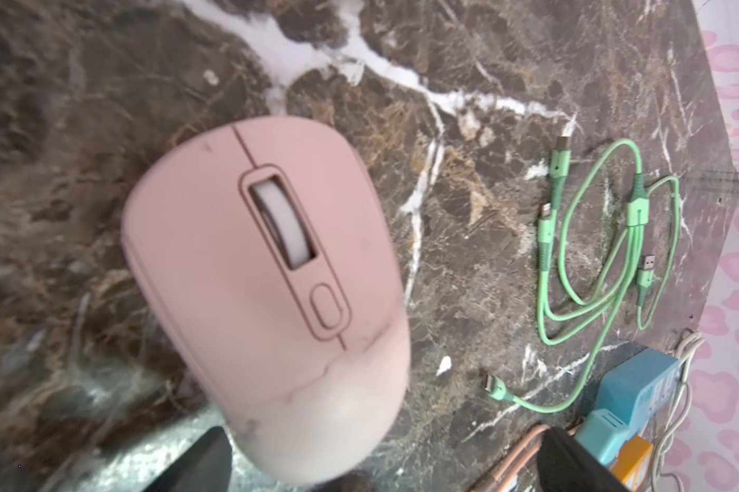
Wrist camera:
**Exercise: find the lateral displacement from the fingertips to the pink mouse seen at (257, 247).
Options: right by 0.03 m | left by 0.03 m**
left by 0.03 m

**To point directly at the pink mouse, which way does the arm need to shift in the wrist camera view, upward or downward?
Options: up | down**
up

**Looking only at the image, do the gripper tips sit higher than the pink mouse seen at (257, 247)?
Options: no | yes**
no

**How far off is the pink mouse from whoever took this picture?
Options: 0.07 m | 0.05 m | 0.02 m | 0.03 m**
0.07 m

